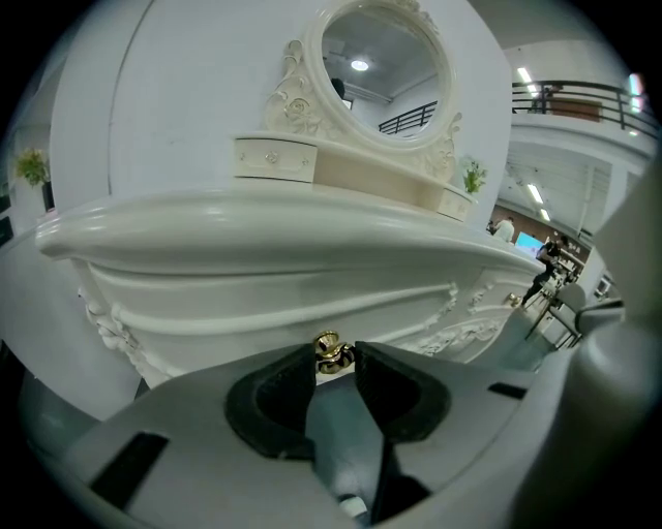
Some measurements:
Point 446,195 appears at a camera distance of 39.4 centimetres.
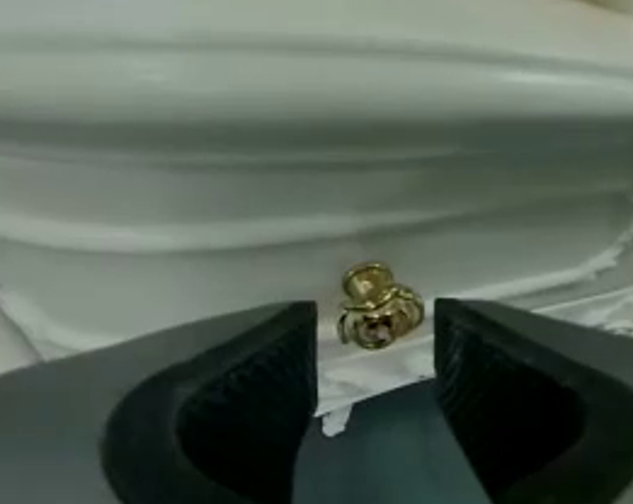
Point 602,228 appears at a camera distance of 13.5 centimetres.
